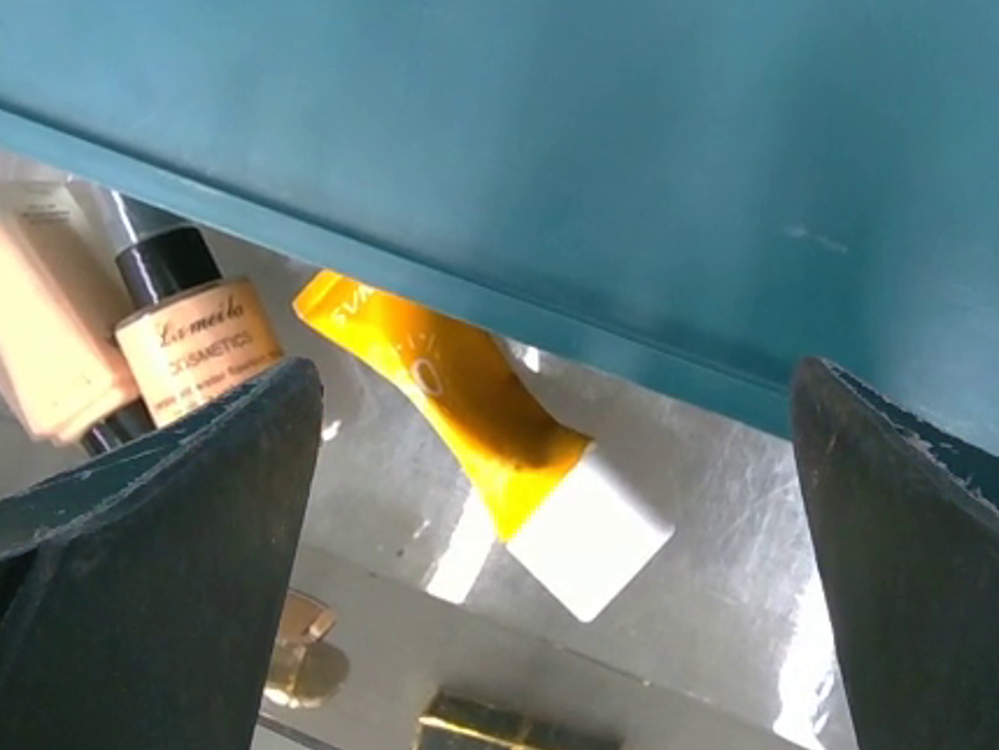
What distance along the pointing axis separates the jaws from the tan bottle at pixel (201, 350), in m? ~0.050 metres
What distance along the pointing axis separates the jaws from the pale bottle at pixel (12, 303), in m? ~0.064 metres
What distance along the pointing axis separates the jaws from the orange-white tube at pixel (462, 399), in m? ~0.036 metres
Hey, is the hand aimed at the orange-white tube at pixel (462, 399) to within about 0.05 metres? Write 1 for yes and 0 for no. 0
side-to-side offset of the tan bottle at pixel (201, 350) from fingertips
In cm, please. left by 9.2 centimetres
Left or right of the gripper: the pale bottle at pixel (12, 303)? left
